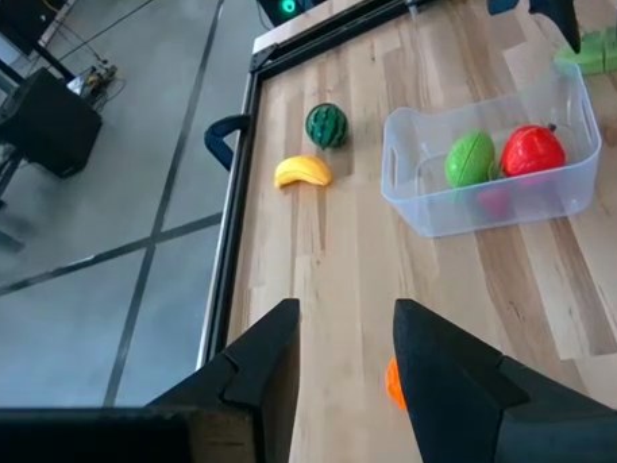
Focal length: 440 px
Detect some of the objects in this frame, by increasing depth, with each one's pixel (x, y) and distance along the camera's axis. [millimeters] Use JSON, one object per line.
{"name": "red toy pepper", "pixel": [529, 149], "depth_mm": 427}
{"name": "green toy fruit", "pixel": [469, 161], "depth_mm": 460}
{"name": "clear plastic container", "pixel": [416, 146], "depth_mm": 539}
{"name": "green toy watermelon", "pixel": [327, 126], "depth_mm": 610}
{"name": "yellow toy banana", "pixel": [311, 169], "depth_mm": 613}

